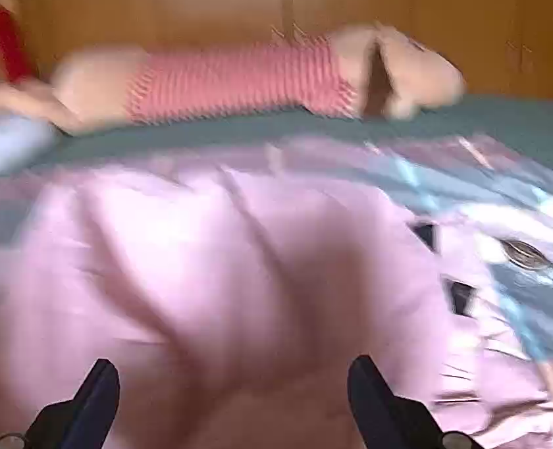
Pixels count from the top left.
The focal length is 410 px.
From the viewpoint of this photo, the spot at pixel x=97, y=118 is 37 inches away.
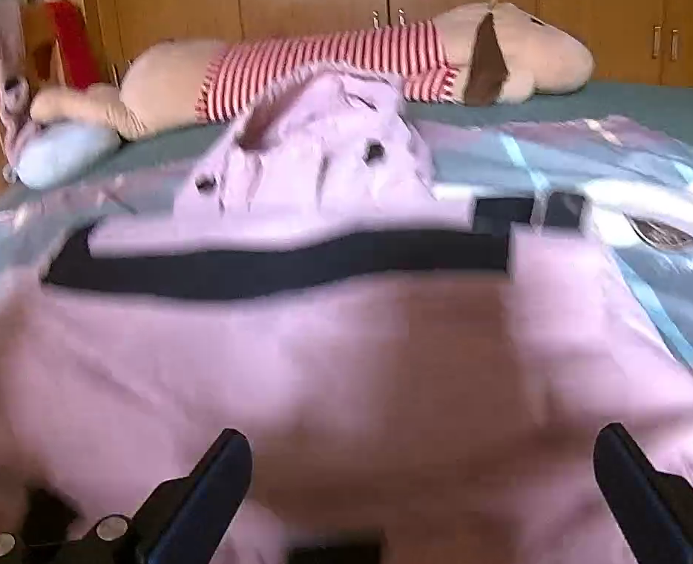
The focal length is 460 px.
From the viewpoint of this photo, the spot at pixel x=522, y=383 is 7 inches away.
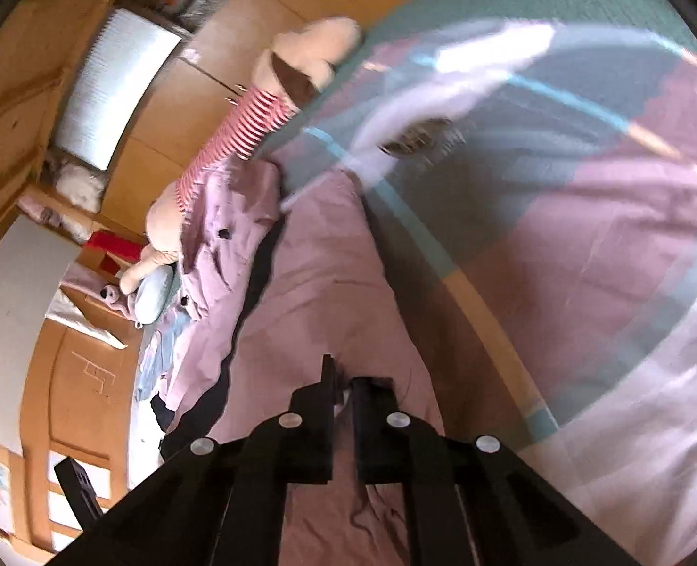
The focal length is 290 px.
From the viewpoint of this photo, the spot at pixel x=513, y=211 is 7 inches away.
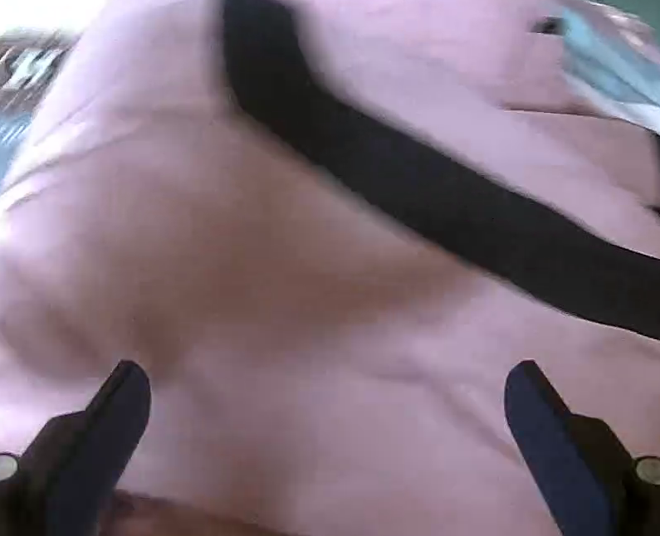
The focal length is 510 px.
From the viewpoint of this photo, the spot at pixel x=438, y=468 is 7 inches away.
